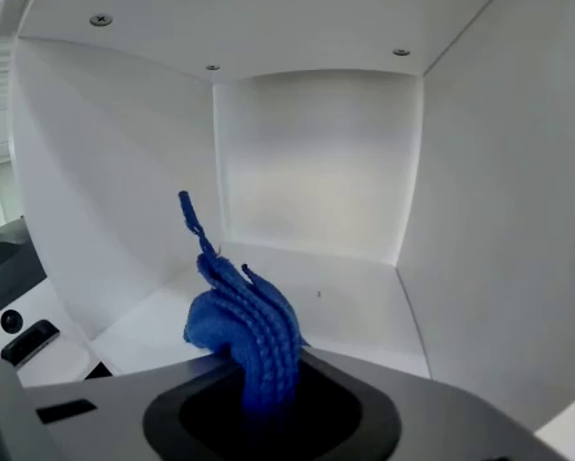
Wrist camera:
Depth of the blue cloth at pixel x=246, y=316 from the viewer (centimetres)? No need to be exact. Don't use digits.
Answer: Nine centimetres.
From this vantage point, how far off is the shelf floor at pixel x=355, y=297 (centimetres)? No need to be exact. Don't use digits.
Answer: Nineteen centimetres.
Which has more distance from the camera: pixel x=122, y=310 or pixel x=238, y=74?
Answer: Pixel x=238, y=74.
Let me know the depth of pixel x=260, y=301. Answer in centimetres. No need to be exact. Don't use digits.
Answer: Nine centimetres.
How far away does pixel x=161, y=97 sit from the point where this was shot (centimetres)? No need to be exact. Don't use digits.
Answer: Sixteen centimetres.
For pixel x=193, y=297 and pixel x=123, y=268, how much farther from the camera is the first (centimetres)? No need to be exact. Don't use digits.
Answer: Three centimetres.
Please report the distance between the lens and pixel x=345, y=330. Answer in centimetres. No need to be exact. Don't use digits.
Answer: Fourteen centimetres.
